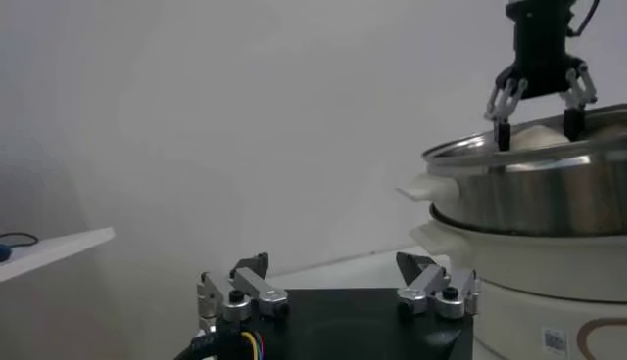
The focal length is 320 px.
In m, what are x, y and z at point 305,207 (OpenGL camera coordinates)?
(-0.025, -0.053, -0.695)

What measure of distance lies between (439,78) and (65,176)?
0.81 meters

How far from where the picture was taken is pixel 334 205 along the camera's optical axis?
69.4cm

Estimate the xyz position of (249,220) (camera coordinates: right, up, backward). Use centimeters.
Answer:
(-14.6, -8.2, -70.0)

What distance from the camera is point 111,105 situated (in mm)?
657

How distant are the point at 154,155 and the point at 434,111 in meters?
0.59

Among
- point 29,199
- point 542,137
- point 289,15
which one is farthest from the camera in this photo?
point 29,199

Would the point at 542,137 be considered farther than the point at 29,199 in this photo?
No

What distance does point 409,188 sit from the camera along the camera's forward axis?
342 mm

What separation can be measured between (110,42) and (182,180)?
0.31m

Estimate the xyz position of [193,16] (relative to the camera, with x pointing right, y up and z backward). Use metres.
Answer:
(-0.243, 0.329, -0.630)

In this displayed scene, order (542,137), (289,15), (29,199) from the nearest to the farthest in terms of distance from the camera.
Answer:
(542,137)
(289,15)
(29,199)

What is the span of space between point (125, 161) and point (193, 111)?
0.603 feet

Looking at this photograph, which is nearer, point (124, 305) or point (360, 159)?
point (360, 159)

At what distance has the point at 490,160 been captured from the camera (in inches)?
10.61

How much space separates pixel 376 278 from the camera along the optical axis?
593 millimetres

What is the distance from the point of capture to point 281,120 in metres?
0.66

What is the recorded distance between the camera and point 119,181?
68.5 cm

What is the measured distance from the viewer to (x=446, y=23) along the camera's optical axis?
2.067 ft

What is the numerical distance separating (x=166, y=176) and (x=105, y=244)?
212 mm

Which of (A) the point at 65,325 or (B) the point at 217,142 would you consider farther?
(A) the point at 65,325

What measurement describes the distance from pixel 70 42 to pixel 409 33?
677mm

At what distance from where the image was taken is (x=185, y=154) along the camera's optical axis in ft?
2.21
